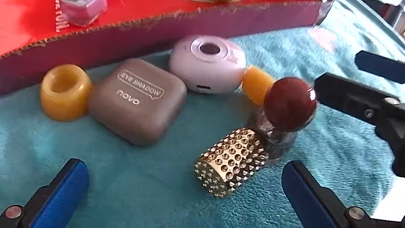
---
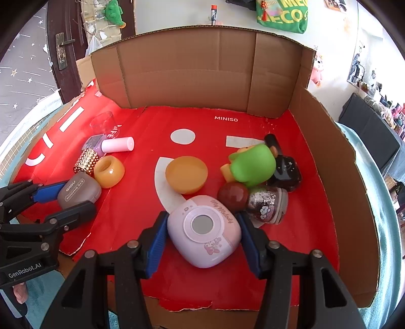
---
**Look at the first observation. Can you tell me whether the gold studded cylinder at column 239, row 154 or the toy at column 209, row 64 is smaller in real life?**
the gold studded cylinder

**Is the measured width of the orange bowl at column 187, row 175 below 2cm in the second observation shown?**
no

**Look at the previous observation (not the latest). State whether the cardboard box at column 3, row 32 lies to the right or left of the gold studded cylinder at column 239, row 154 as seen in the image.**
left

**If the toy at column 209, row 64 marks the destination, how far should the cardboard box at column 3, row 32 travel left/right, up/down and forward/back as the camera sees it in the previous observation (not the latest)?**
16.8cm right; 3.4cm down; 0.7cm back

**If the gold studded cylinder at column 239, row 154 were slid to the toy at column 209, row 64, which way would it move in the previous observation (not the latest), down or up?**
up

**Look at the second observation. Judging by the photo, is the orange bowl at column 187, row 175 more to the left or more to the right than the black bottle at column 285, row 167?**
left

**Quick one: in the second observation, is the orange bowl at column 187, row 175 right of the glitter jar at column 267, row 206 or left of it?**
left

